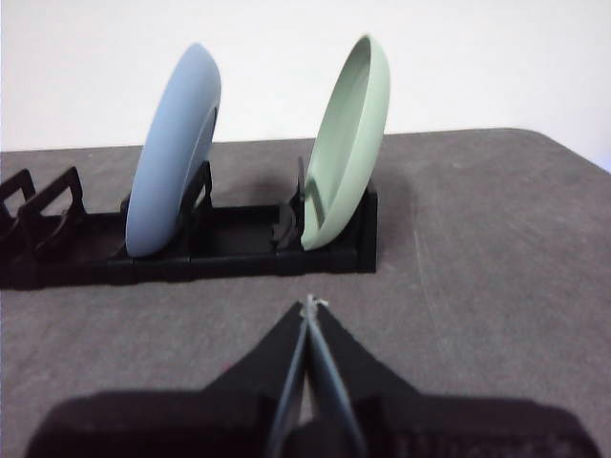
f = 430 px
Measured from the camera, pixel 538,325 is thirty-three centimetres away.
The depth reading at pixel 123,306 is thirty-six centimetres.
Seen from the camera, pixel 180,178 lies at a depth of thirty-four centimetres.
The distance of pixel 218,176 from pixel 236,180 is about three centimetres.
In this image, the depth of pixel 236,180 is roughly sixty centimetres.
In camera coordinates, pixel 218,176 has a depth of sixty-one centimetres.
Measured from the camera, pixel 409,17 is sixty-seven centimetres away.
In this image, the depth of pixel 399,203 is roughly fifty-two centimetres.
